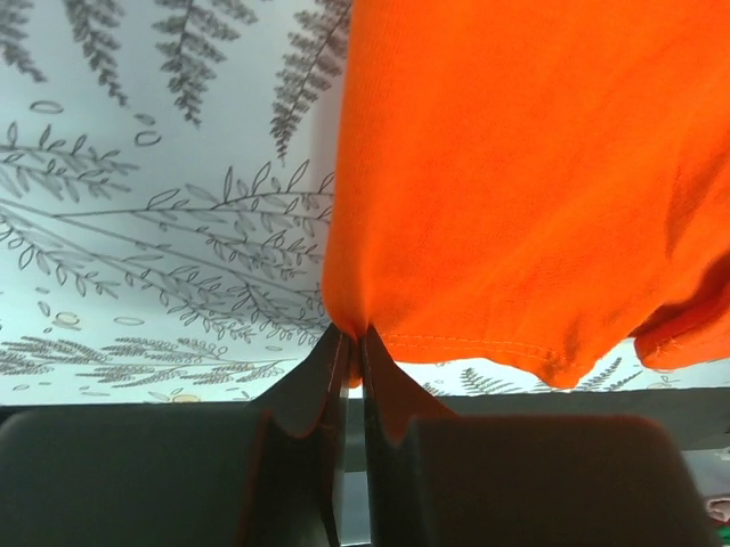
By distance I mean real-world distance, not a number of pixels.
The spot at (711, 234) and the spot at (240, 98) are 126 millimeters apart.
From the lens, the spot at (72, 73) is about 75 millimeters away.
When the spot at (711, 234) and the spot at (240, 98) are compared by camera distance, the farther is the spot at (711, 234).
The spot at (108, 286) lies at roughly 121 millimeters from the camera.
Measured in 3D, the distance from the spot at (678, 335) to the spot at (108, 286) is 186 millimeters.
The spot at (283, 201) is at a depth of 104 millimeters.
